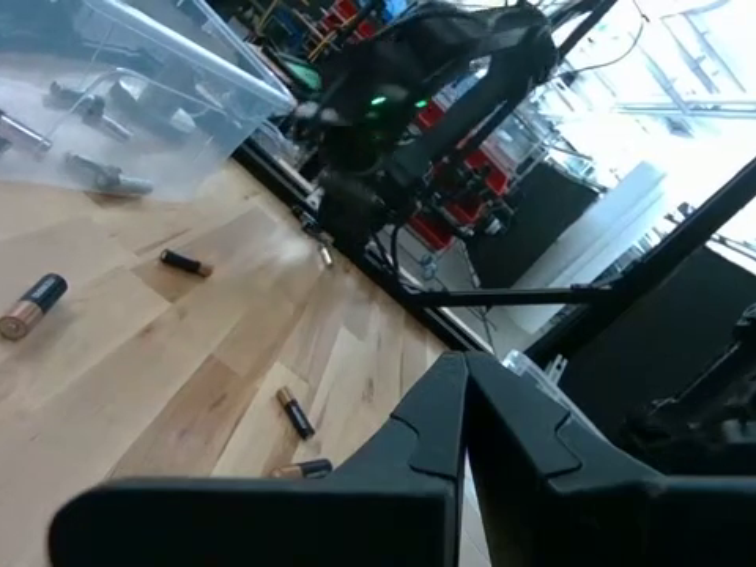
> am i left of the black-and-copper battery at <29, 309>
no
> Along the approach direction, how far is the black-and-copper battery at <29, 309> past the fingertips? Roughly is fine.
15 centimetres.
